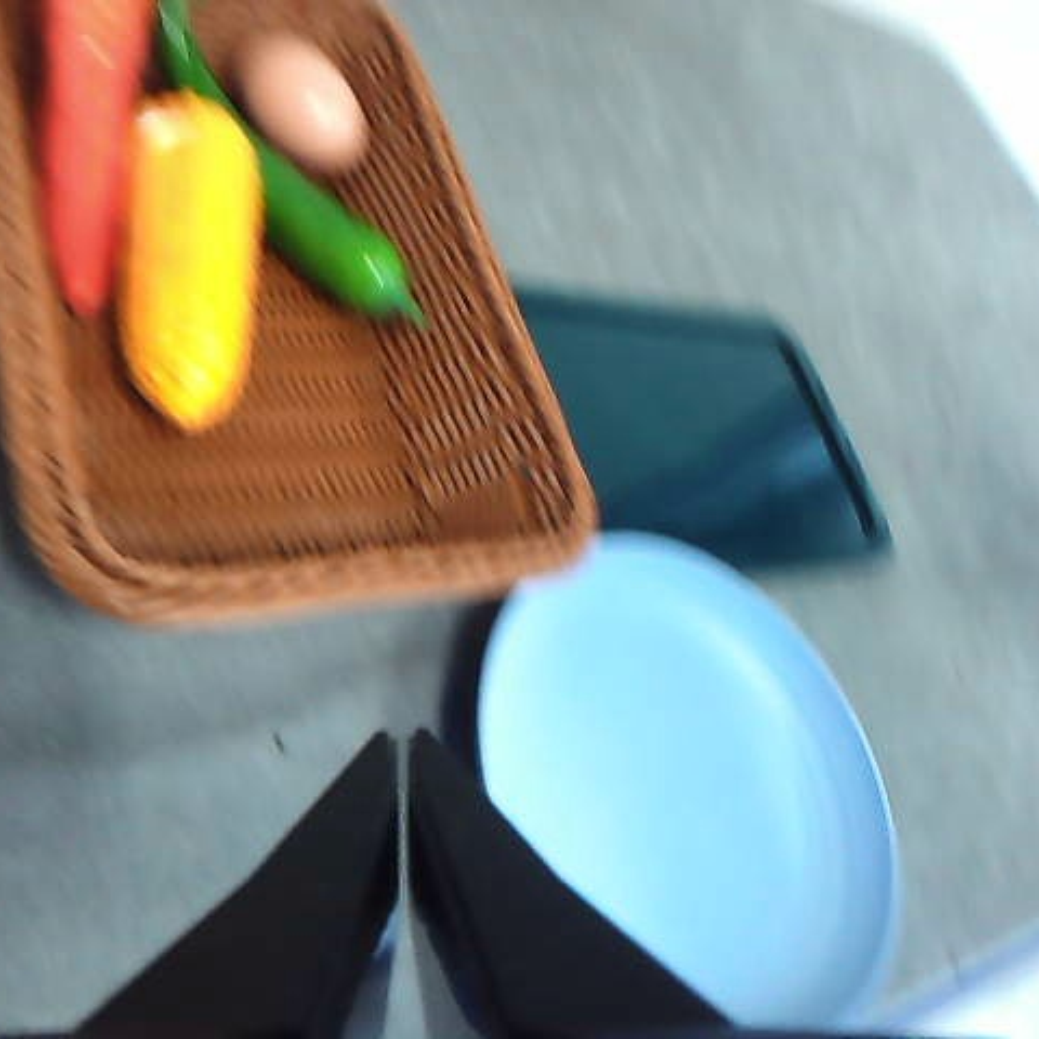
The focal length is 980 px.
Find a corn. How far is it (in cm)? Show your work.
Position in the image: (193, 250)
Edges: (125, 256), (256, 267)
Span in the image = sqrt((256 - 125)^2 + (267 - 256)^2) = 131 px
True span: about 4.5 cm
Depth = focal length * true span / span in the image = 980 * 4.5 / 131 = 33.7 cm
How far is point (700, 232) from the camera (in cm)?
61.9
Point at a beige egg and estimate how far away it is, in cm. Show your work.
Position in the image: (297, 98)
Edges: (246, 45), (357, 157)
Span in the image = sqrt((357 - 246)^2 + (157 - 45)^2) = 158 px
True span: about 6.6 cm
Depth = focal length * true span / span in the image = 980 * 6.6 / 158 = 40.9 cm
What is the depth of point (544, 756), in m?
0.37
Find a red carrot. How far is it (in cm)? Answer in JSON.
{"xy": [96, 37], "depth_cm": 35.2}
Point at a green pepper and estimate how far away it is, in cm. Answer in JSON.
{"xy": [327, 243], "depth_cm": 39.1}
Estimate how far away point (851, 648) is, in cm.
49.7
